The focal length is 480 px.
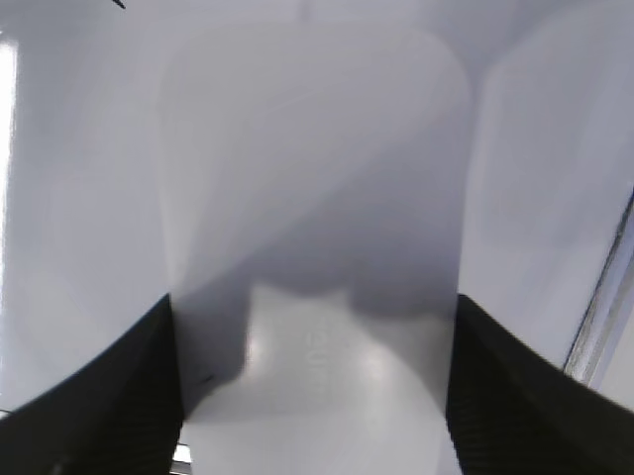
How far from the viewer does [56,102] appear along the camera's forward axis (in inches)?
8.45

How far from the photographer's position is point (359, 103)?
96 millimetres

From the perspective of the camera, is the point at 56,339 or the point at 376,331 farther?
the point at 56,339

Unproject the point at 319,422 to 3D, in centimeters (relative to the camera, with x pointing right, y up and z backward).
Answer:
(0.0, -4.9, -11.9)

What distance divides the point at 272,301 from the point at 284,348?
0.041 ft

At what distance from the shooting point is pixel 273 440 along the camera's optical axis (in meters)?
0.120

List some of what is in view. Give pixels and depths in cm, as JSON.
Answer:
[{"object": "eraser", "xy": [317, 198], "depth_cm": 10.0}]

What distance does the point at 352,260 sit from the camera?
4.14 inches

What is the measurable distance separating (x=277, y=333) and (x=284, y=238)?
2.3 cm

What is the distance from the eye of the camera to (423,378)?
11.6cm

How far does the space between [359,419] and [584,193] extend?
0.521ft

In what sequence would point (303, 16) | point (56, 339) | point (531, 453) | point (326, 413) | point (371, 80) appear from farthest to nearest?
point (56, 339) → point (303, 16) → point (326, 413) → point (371, 80) → point (531, 453)

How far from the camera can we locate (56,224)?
232 millimetres

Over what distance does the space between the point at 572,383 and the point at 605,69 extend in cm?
17.2

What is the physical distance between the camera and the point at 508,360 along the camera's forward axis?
0.282 ft

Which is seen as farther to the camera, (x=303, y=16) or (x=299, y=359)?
(x=303, y=16)

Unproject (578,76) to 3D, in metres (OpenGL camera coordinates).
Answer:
(0.108, 0.060, -0.205)

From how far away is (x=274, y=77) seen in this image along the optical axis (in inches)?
3.67
